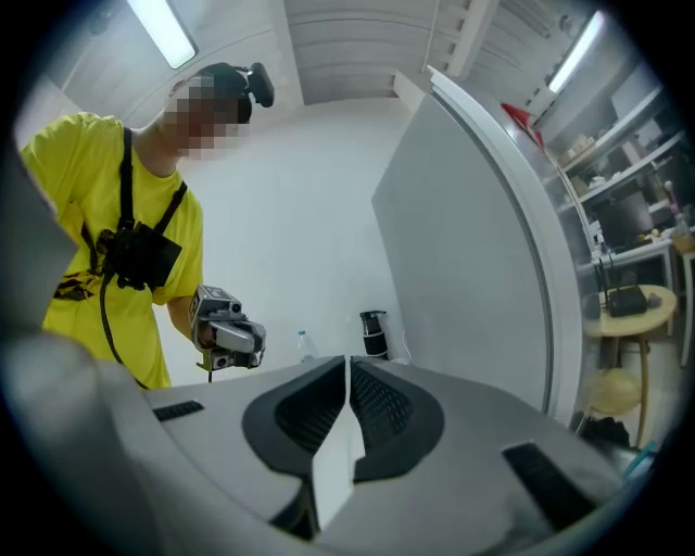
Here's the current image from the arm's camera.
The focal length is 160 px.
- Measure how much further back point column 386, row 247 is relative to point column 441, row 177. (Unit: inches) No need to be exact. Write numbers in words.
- Fourteen inches
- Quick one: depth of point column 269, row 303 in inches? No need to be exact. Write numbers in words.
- Twenty-nine inches
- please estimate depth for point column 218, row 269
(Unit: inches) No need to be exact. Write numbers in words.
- Thirty inches
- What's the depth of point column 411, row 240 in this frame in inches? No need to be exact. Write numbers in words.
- Nineteen inches
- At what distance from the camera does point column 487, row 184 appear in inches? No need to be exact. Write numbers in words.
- Nine inches
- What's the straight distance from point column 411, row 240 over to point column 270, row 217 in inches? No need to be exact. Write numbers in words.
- Twenty-nine inches
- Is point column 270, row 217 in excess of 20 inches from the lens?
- Yes
